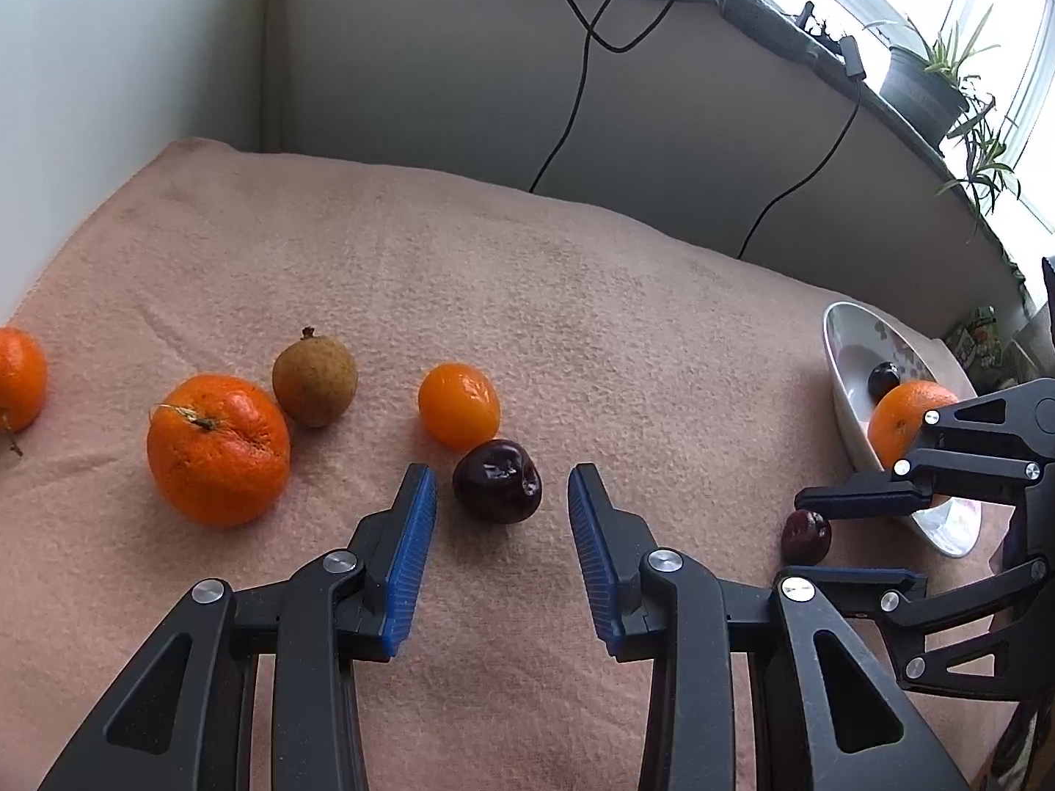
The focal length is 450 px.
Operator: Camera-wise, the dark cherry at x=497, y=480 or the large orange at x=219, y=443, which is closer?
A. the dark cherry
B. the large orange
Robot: B
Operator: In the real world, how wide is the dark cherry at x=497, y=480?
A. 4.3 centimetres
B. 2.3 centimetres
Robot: B
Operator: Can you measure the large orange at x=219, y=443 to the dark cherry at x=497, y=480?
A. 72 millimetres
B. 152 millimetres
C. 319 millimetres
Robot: A
